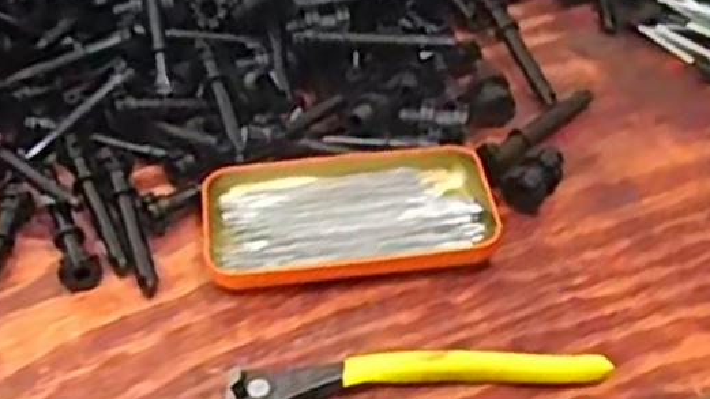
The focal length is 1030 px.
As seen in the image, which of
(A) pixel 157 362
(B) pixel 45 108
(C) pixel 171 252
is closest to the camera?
(A) pixel 157 362

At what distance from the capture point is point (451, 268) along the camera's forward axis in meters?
0.516

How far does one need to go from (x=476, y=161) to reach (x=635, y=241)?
91 millimetres

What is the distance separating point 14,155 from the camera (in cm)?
54.9

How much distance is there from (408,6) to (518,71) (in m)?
0.079

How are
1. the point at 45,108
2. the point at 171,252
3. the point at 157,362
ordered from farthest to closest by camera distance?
the point at 45,108 → the point at 171,252 → the point at 157,362

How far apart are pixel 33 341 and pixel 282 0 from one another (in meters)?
0.253

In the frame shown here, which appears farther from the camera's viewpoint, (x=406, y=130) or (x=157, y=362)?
(x=406, y=130)

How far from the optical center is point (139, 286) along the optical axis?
50.7 cm

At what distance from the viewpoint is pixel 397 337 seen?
48.0cm

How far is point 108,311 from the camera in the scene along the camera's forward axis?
50.2 cm

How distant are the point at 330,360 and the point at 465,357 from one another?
60 mm

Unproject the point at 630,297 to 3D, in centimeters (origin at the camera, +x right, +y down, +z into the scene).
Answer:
(13.3, 4.7, 49.9)

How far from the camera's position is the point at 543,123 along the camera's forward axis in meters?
0.590

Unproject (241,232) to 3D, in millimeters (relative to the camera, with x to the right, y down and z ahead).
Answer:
(-57, 17, 524)

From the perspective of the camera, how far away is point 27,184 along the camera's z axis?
0.541 meters

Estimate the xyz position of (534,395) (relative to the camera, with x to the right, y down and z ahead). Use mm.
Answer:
(80, 88, 461)

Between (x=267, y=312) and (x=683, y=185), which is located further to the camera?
(x=683, y=185)

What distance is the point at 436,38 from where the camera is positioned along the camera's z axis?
1.957 feet

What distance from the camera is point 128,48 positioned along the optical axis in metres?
0.577

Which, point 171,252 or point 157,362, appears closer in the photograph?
point 157,362

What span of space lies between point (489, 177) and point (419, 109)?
0.063 metres

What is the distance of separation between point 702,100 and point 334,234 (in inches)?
9.44
